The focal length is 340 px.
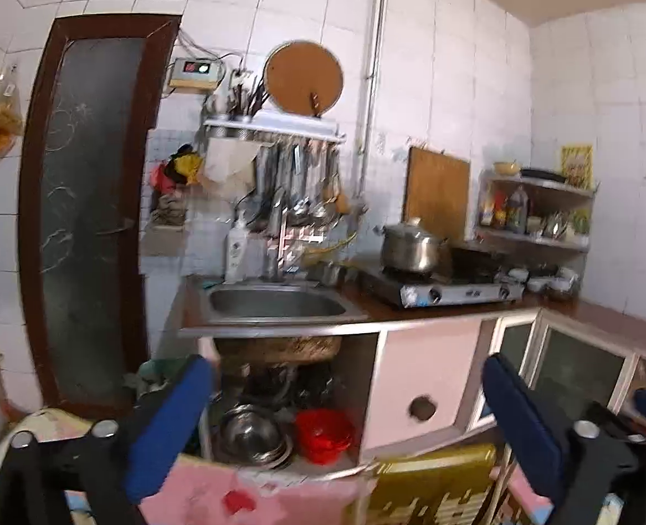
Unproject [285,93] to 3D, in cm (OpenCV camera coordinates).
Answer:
(-17.2, -72.6, 135.1)

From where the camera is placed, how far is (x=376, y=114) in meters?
1.54

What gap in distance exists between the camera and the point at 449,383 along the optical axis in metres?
1.35

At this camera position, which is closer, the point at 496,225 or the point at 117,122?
the point at 117,122

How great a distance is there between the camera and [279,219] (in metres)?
1.38

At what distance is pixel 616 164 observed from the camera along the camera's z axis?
4.584 ft

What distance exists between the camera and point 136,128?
1.19 m

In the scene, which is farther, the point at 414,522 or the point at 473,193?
the point at 473,193

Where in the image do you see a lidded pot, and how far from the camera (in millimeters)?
[411, 243], 1282 millimeters

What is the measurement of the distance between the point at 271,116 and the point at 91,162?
2.610 feet

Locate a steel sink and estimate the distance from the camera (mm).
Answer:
[278, 304], 1149 mm

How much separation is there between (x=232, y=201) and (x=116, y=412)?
117.3 centimetres

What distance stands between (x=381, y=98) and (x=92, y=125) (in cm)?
134.3

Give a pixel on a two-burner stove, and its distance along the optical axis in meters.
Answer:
[447,285], 1.251 meters

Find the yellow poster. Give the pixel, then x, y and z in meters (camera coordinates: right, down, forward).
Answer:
(577,166), at (1.592, -0.614, 1.665)

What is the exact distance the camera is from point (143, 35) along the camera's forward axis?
1085mm

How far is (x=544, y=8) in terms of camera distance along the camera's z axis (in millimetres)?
1513

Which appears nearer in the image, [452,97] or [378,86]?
[378,86]

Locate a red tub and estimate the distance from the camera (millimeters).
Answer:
[323,435], 1208 millimeters

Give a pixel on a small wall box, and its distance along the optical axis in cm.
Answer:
(194,72), 117.3 cm

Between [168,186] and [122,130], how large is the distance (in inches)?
14.31

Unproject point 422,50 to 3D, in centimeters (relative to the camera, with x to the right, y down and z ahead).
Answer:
(52.7, -116.6, 156.5)

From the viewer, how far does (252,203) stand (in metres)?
1.38
